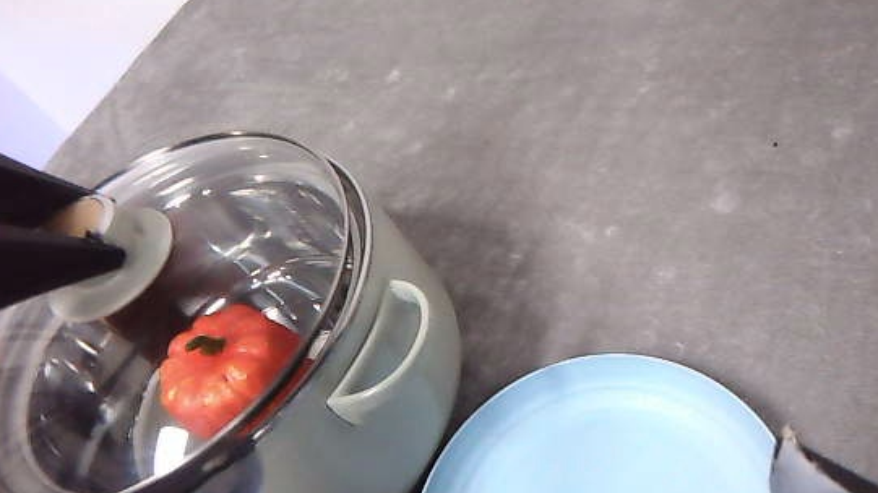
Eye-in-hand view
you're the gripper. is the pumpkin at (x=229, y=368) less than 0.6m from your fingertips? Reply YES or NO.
YES
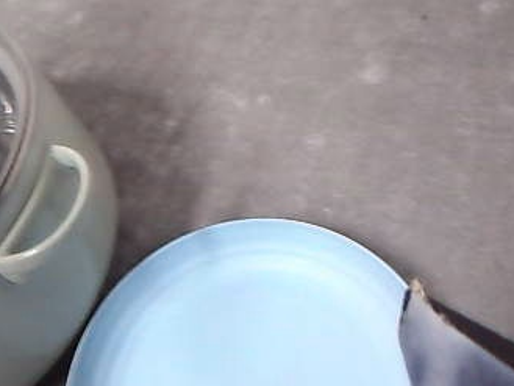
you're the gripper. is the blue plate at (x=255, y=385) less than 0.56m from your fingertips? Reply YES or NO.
YES
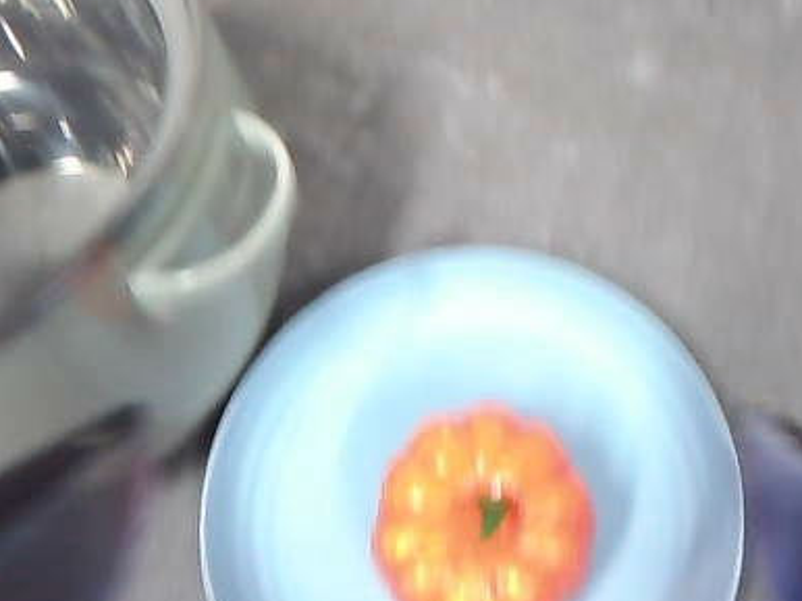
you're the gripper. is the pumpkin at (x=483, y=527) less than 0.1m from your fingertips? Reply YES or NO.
NO
